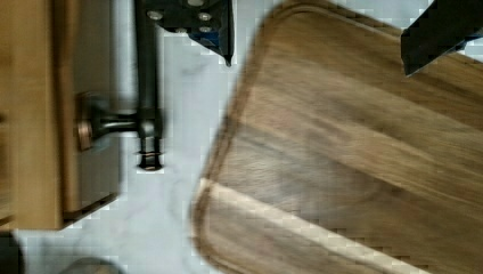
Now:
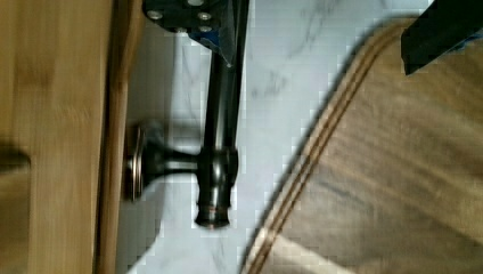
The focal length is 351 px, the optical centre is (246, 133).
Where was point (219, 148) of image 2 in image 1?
[147, 108]
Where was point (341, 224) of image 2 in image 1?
[261, 169]
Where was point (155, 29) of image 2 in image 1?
[93, 24]
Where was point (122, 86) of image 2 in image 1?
[67, 62]
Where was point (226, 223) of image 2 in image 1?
[159, 165]
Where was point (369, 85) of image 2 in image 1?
[271, 57]
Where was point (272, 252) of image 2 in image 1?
[211, 197]
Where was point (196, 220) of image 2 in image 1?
[139, 165]
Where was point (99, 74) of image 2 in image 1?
[47, 54]
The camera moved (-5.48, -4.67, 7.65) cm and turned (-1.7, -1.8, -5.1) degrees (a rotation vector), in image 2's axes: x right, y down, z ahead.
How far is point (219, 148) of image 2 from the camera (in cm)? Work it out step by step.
Match in image 1: (147, 108)
Lens distortion: small
Without the rotation = (147, 108) rotated by (1.7, 1.8, 5.1) degrees = (162, 90)
Parallax in y = 90 − 148 = -58 px
Pixels from centre = 90 − 133 = -43 px
Depth = (focal length × move down − pixels from centre × move ahead) ÷ parallax = (351 × (-4.67) − (-43) × 7.65) ÷ (-58) = (-1639.17 − (-328.95)) ÷ (-58) = -1310.22 ÷ (-58) = 22.6 cm
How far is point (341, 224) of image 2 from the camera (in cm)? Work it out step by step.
Match in image 1: (261, 169)
Lens distortion: small
Without the rotation = (261, 169) rotated by (1.7, 1.8, 5.1) degrees = (269, 160)
Parallax in x = 269 − 341 = -72 px
Pixels from centre = 269 − 246 = 23 px
Depth = (focal length × move right − pixels from centre × move ahead) ÷ parallax = (351 × (-5.48) − 23 × 7.65) ÷ (-72) = (-1923.48 − 175.95) ÷ (-72) = -2099.43 ÷ (-72) = 29.2 cm
